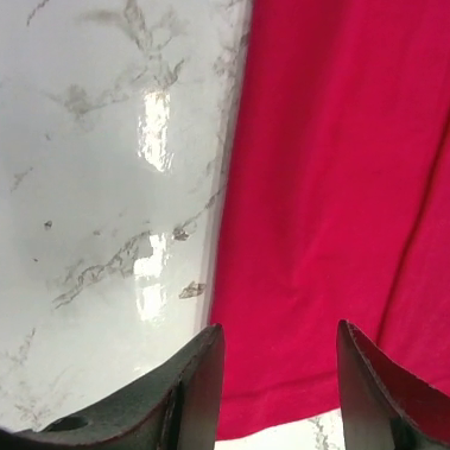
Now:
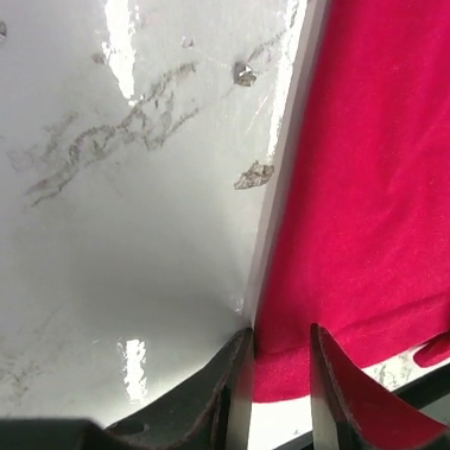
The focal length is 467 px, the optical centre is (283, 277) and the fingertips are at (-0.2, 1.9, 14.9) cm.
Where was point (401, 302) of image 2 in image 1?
[322, 368]
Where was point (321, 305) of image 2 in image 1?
[249, 366]
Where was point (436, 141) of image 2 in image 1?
[324, 250]
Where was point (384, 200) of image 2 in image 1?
[289, 291]
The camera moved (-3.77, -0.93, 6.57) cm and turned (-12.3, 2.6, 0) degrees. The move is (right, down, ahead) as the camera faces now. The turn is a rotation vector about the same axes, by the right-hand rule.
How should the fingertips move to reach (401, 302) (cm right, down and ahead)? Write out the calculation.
Match in image 1: (322, 368)
Lens distortion: small
With the camera's turn undone = (322, 368) rotated by (12.3, -2.6, 0) degrees = (300, 266)
Parallax in x = 300 - 401 = -101 px
Pixels from centre = 300 - 283 = 17 px
Depth = (focal length * move right - pixels from centre * move ahead) / parallax = (467 * (-3.77) - 17 * 6.57) / (-101) = (-1760.59 - 111.69) / (-101) = -1872.28 / (-101) = 18.5 cm
Right of the camera = (x - centre x) * depth / focal length = (401 - 283) * 18.5 / 467 = 4.7 cm
Down from the camera = (y - centre y) * depth / focal length = (302 - 277) * 18.5 / 467 = 1.0 cm
From the fingertips = (right, down, depth) - fingertips = (4.7, 1.0, 18.5) - (-0.2, 1.9, 14.9) = (4.9, -0.9, 3.6) cm
Between the fingers? no
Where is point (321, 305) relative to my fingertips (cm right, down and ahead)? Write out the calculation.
Match in image 1: (249, 366)
Lens distortion: small
With the camera's turn undone = (249, 366) rotated by (12.3, -2.6, 0) degrees = (228, 265)
Parallax in x = 228 - 321 = -93 px
Pixels from centre = 228 - 283 = -55 px
Depth = (focal length * move right - pixels from centre * move ahead) / parallax = (467 * (-3.77) - (-55) * 6.57) / (-93) = (-1760.59 - (-361.35)) / (-93) = -1399.24 / (-93) = 15.0 cm
Right of the camera = (x - centre x) * depth / focal length = (321 - 283) * 15.0 / 467 = 1.2 cm
Down from the camera = (y - centre y) * depth / focal length = (305 - 277) * 15.0 / 467 = 0.9 cm
From the fingertips = (right, down, depth) - fingertips = (1.2, 0.9, 15.0) - (-0.2, 1.9, 14.9) = (1.4, -1.0, 0.1) cm
Between the fingers? maybe
